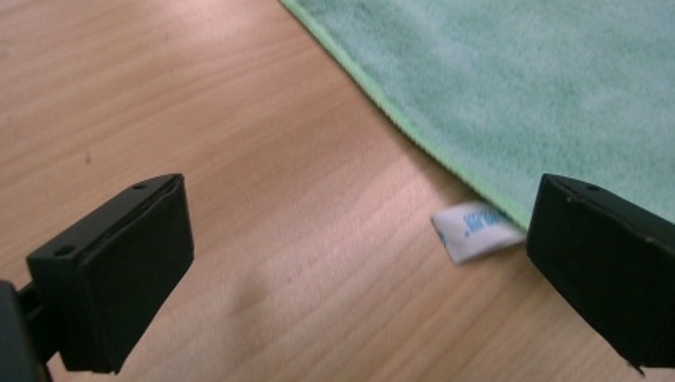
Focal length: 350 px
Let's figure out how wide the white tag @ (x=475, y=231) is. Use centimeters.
~2.8 cm
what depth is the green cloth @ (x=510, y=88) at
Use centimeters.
~16.6 cm
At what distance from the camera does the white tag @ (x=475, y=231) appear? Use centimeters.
~13.3 cm
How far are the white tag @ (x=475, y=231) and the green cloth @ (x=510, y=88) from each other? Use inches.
~3.1 in
